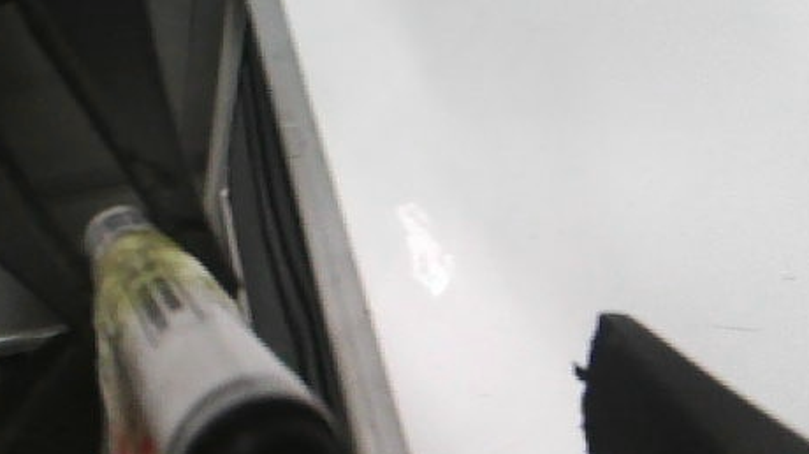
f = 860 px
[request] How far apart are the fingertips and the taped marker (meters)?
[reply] 0.034
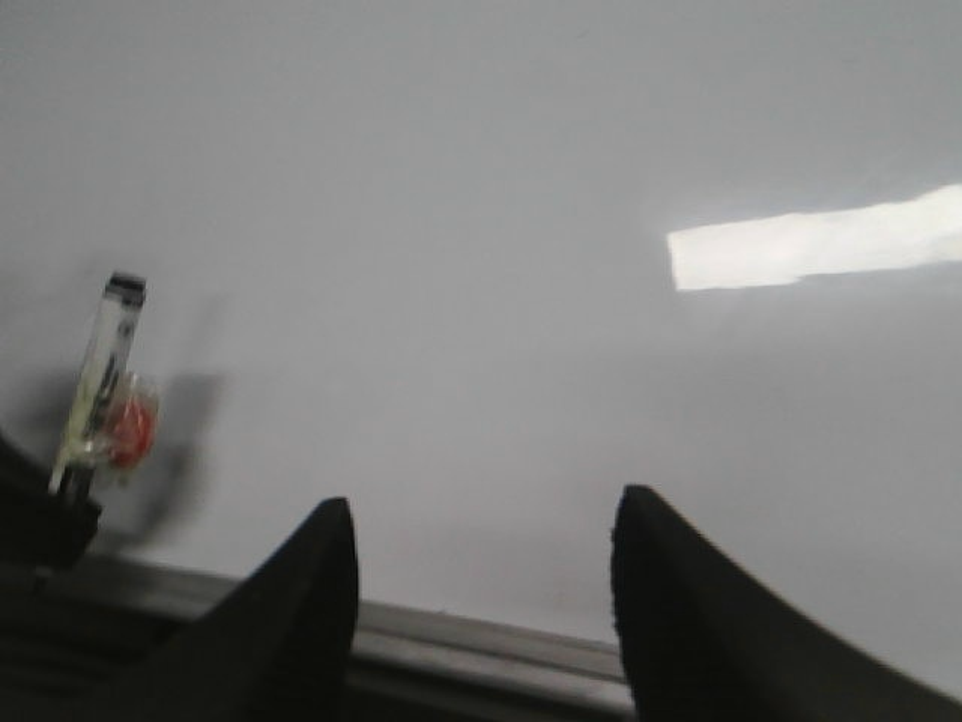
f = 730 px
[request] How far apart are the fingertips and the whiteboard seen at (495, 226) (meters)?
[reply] 0.207
